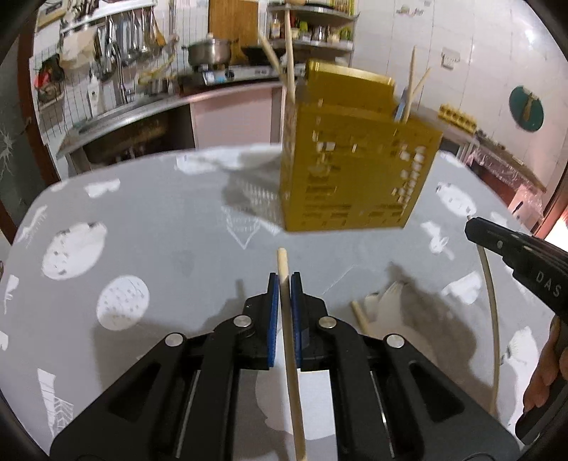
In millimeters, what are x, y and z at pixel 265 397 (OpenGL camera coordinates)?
(-13, -118, -116)

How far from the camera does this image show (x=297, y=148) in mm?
166

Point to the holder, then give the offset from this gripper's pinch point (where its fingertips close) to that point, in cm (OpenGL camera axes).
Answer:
(348, 170), offset (5.8, 8.4, -5.5)

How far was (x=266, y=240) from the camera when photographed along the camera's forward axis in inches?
8.58

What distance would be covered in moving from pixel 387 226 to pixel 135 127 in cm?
97.7

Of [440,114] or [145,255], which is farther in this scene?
[440,114]

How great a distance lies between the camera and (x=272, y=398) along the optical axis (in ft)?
0.379

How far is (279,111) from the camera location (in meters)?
1.224

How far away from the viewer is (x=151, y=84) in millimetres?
909

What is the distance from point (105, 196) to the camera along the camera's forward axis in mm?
248

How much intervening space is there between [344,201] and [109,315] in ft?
0.823

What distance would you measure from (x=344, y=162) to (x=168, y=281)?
188 millimetres

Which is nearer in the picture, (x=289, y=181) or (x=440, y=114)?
(x=289, y=181)

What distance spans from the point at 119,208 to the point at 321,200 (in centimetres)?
25.9

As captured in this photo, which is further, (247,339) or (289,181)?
(289,181)

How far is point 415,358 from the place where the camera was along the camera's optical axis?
0.162 ft

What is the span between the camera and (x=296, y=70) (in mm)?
1189

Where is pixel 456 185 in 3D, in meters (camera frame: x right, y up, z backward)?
(0.360, 0.085, -0.348)
